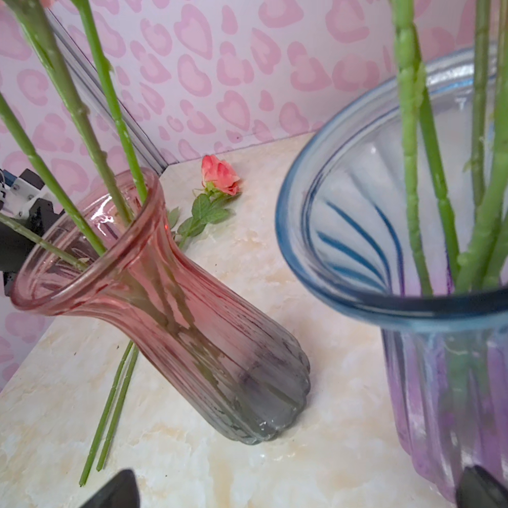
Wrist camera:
How much do the fingers need to go left or right to get in line with the purple vase at <485, 387>? A rough figure will do.
Looks like 7 centimetres right.
Tell me how much farther the gripper must advance to line up with the purple vase at <485, 387>. A rough figure will do.
Estimated 4 centimetres.
